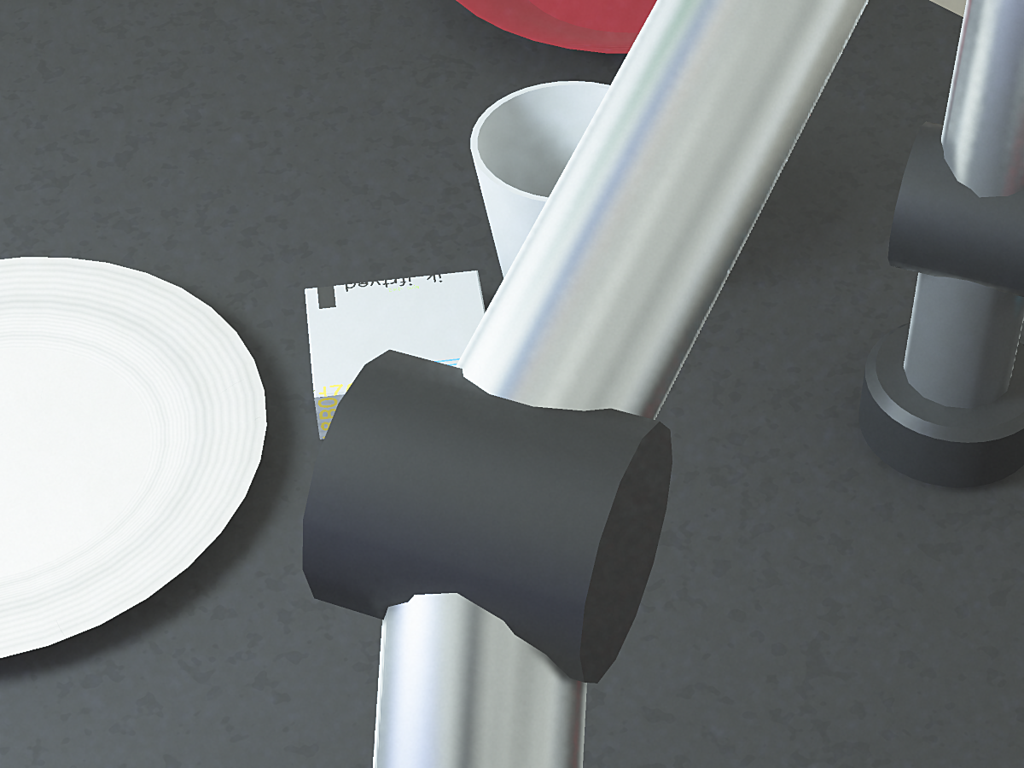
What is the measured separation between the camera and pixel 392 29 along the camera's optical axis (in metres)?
1.068

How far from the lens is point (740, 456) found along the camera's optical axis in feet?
2.715

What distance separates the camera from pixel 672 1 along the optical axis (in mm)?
444

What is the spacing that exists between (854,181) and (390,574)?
612 mm

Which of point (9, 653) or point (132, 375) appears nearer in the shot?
point (9, 653)

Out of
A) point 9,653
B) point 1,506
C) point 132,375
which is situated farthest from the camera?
point 132,375

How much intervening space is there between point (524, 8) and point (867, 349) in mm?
314

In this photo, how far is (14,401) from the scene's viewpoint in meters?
0.858

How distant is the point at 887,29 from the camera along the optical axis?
41.56 inches

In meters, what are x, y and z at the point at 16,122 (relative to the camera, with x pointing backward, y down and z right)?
(-1.015, -0.138, -0.261)

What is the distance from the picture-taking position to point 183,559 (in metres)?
0.775

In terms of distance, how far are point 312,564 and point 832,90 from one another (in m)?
0.674

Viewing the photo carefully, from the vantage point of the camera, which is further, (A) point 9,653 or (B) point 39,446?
(B) point 39,446

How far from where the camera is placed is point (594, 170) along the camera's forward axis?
0.427m

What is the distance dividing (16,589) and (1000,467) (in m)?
0.407

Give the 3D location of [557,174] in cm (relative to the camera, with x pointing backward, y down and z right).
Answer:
(-90.9, -9.9, 2.2)

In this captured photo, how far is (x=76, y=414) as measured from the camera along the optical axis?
851 millimetres

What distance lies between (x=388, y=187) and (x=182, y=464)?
214mm

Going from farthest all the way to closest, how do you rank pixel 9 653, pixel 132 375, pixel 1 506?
pixel 132 375, pixel 1 506, pixel 9 653

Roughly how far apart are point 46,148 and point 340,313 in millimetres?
234

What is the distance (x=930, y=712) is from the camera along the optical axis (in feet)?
2.393

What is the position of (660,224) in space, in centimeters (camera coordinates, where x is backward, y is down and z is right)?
(-41.8, -3.5, 3.2)
